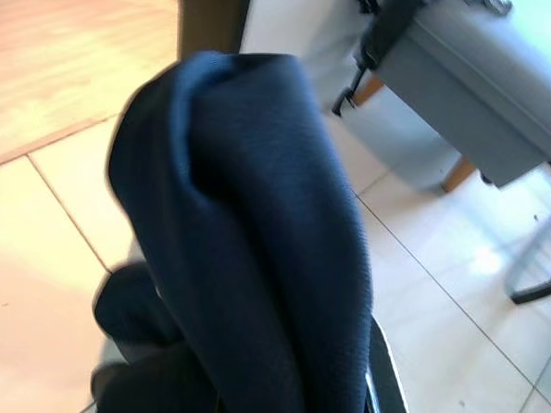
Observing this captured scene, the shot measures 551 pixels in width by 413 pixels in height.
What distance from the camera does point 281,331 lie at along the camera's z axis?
0.202 ft

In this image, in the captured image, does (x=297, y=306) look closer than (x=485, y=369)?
Yes

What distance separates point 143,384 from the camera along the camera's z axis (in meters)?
0.09

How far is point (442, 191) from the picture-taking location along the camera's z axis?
1104 millimetres

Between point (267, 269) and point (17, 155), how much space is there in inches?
42.48

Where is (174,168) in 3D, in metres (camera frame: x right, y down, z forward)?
(-0.018, -0.007, 0.066)

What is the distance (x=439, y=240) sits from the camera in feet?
3.33

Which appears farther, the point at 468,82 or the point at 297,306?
the point at 468,82

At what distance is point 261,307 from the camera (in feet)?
0.20

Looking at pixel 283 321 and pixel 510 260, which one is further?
pixel 510 260

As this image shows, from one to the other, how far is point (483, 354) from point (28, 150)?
121.2 cm

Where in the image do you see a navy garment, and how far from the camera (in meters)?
[250,223], 0.064 meters

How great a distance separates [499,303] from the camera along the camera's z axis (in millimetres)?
975

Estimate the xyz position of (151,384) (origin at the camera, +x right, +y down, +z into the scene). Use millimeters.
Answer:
(-29, 42, 88)

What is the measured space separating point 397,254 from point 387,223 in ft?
0.28

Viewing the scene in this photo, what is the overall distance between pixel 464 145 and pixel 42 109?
1.09 meters

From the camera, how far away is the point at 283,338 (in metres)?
0.06

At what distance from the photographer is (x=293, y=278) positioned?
62 millimetres
